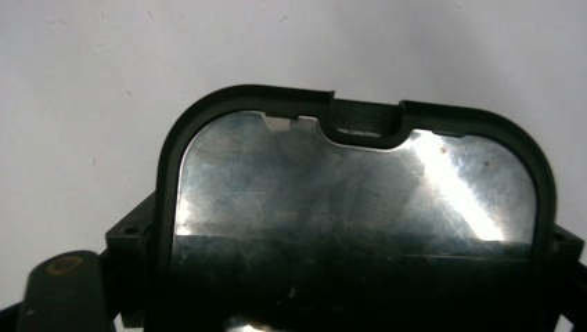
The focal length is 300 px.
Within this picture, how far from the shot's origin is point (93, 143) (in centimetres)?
14.6

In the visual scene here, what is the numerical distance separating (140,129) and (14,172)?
67 mm

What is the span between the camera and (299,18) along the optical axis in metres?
0.141

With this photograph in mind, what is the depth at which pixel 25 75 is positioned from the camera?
0.145 metres

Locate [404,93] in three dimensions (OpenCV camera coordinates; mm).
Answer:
(53, -35, 142)

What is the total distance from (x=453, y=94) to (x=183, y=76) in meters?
0.129

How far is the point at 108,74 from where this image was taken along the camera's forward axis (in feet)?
0.473

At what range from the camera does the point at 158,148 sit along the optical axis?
14.5 centimetres

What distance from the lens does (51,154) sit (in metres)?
0.147

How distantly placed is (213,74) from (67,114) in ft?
0.246

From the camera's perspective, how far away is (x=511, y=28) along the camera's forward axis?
0.457 ft

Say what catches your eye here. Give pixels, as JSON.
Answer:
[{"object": "rounded container", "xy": [357, 222]}]

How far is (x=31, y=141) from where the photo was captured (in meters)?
0.147

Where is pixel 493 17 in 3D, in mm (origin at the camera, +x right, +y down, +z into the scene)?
(94, -70, 139)
